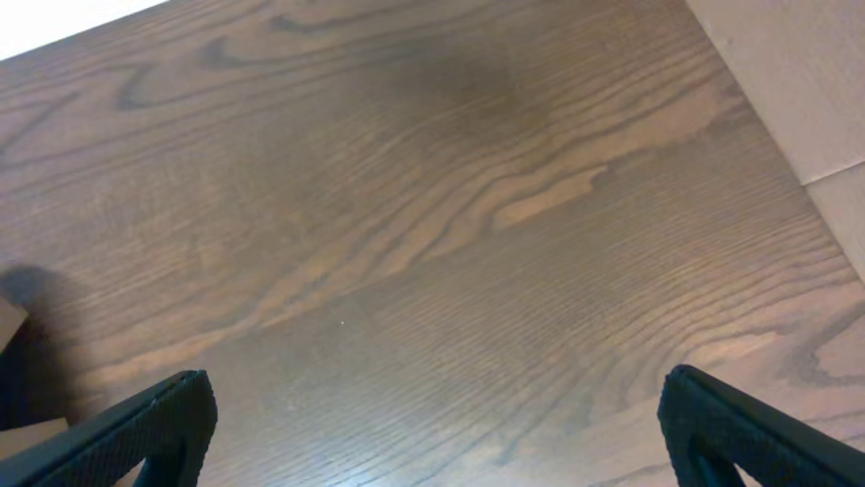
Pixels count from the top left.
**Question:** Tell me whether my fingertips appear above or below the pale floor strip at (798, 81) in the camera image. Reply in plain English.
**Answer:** In the camera image, the fingertips are below the pale floor strip at (798, 81).

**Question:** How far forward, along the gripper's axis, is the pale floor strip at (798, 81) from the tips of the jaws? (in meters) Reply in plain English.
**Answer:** Moving straight along its axis, the tool tip reaches the level of the pale floor strip at (798, 81) after 0.319 m.

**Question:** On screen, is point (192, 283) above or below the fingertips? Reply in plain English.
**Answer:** In the image, point (192, 283) is above the fingertips.

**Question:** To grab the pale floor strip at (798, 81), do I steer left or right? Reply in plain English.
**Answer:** To grasp the pale floor strip at (798, 81), the jaws have to slide right.

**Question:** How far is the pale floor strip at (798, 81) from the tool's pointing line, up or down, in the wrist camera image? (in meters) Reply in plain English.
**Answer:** In tool coordinates, the vertical delta from the gripper's pointing axis to the pale floor strip at (798, 81) is 0.041 m up.

